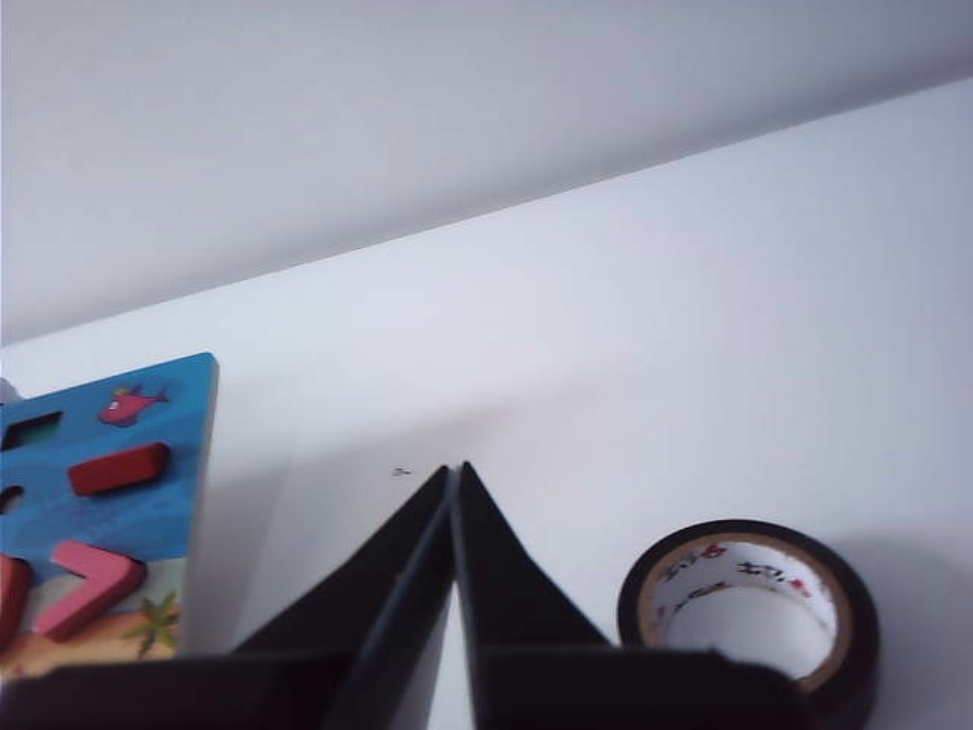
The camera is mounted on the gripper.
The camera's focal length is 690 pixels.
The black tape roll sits fourteen centimetres from the gripper's fingertips.
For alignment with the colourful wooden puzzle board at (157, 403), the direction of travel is left.
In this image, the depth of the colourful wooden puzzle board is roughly twenty-nine centimetres.
